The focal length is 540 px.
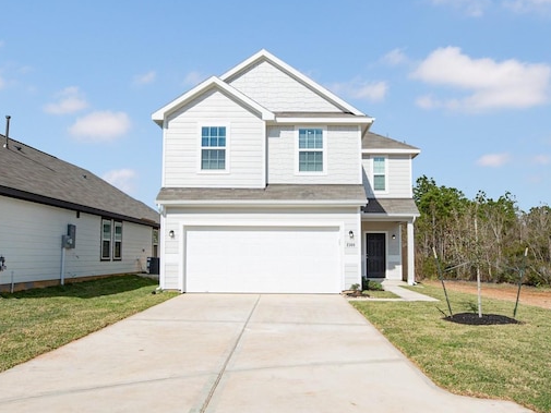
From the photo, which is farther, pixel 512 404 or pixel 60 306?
pixel 60 306

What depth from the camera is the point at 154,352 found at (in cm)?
734

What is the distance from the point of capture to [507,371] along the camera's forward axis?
633 centimetres

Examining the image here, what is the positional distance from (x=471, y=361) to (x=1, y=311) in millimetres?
9907

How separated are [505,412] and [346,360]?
2.45m

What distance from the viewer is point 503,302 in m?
15.0

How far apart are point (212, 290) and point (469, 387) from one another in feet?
36.9

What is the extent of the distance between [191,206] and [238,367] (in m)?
10.1

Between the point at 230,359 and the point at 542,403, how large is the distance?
3683mm

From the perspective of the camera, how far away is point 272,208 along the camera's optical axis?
53.3ft

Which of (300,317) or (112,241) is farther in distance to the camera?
(112,241)

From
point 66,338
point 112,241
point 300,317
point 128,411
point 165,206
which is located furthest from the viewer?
point 112,241

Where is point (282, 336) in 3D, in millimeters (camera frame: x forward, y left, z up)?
(8688, -114, -2113)

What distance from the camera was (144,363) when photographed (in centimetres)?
671

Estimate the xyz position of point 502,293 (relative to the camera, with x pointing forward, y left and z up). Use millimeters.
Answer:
(19059, -8129, -3139)

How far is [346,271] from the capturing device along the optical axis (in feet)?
52.6

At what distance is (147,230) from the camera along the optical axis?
30.3 m

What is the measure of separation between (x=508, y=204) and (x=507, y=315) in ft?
83.0

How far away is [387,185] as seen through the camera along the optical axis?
21532mm

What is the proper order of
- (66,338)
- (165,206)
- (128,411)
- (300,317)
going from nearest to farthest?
1. (128,411)
2. (66,338)
3. (300,317)
4. (165,206)

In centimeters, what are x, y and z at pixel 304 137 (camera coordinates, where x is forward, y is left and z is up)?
(1738, -96, 217)

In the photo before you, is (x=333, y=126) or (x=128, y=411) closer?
(x=128, y=411)

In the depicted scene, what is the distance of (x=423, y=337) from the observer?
8.58 m
